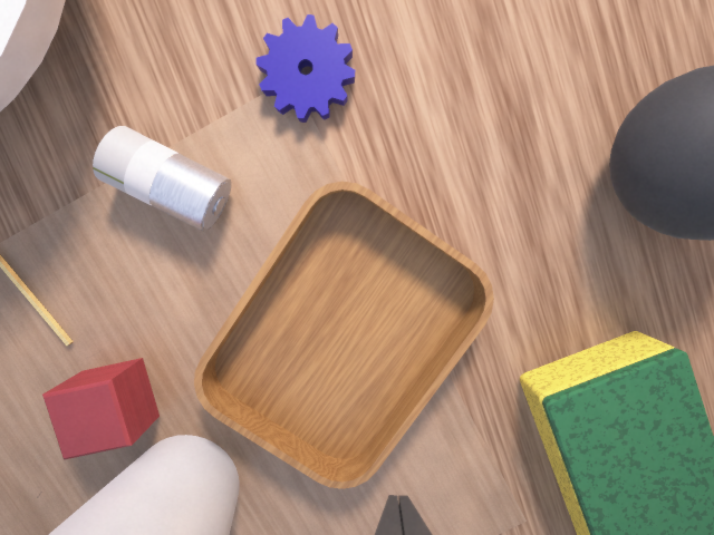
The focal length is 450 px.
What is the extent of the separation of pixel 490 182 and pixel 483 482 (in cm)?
15.2

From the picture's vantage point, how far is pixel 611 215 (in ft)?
0.70

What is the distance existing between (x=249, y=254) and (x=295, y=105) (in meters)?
0.07

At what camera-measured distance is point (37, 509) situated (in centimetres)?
23.0

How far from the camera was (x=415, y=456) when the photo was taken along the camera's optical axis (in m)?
0.23

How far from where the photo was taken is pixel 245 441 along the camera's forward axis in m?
0.23

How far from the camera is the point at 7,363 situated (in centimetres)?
22.0

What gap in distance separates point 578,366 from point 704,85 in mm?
122

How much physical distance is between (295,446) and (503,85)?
195 mm

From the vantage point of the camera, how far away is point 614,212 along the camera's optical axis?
8.35 inches

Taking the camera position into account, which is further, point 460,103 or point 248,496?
point 248,496

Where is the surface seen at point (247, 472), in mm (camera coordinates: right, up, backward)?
(-56, -105, -228)

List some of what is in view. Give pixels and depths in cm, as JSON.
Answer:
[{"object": "battery", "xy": [161, 177], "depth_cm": 18.3}, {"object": "tray", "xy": [343, 336], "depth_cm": 21.5}, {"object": "ball", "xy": [669, 157], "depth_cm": 15.8}, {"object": "gear", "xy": [300, 56], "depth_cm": 19.2}, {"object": "sponge", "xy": [627, 438], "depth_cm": 19.1}, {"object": "cube", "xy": [102, 408], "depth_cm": 19.1}]

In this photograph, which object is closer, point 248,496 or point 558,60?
point 558,60

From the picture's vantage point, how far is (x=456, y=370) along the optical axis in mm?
222

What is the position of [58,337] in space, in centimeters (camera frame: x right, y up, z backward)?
(-14.6, -3.4, -21.8)

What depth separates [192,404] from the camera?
22.3cm
